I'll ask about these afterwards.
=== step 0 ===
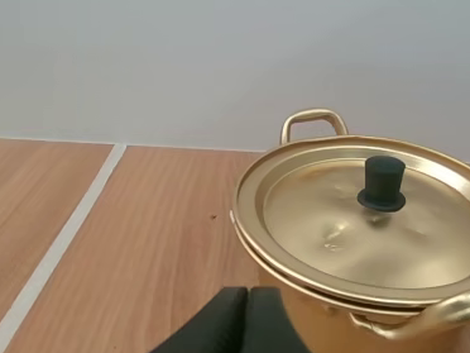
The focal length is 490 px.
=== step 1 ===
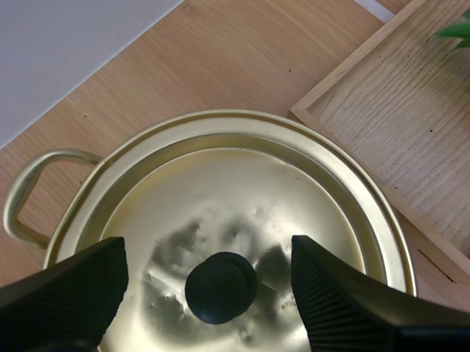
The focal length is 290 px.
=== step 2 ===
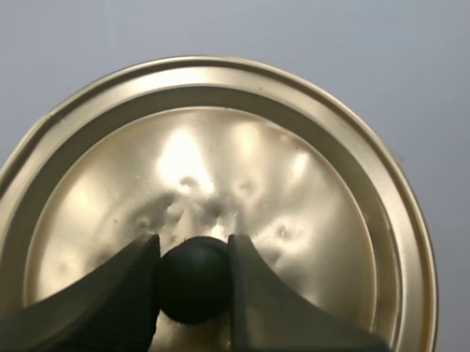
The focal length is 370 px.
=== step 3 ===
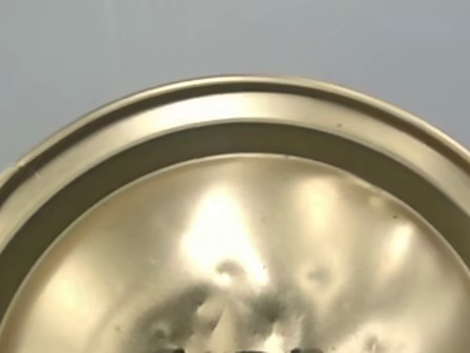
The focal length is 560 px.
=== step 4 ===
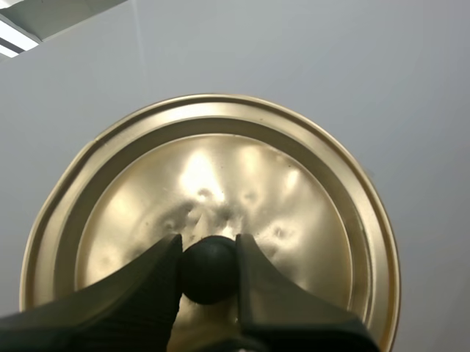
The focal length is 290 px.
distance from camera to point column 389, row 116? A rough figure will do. 9 inches
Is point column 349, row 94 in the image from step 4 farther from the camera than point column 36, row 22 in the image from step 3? no
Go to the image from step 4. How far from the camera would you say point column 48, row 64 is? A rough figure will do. 10 inches
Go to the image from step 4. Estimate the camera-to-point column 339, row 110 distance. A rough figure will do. 9 inches
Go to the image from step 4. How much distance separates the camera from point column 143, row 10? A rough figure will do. 11 inches
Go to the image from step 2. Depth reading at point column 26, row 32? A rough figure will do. 10 inches
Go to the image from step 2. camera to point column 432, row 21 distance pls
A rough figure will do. 9 inches
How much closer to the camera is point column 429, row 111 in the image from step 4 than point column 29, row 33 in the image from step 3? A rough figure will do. 2 inches
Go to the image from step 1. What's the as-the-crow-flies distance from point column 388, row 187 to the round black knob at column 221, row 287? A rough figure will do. 6 inches
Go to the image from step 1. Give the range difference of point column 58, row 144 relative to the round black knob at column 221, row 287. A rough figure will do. 5 inches
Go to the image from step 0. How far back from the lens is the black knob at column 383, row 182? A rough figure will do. 10 inches
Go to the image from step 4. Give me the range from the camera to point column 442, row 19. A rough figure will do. 10 inches
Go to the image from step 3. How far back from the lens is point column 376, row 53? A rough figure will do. 10 inches
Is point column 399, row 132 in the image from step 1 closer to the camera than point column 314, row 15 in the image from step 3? yes
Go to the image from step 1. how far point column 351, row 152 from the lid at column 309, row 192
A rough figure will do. 3 inches
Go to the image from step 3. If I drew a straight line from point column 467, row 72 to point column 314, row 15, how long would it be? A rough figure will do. 3 inches
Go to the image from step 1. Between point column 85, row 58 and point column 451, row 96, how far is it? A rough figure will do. 12 inches
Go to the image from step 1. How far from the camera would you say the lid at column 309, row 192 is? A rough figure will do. 6 inches
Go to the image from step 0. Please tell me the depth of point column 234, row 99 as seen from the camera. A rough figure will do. 19 inches
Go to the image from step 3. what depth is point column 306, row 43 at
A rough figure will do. 10 inches
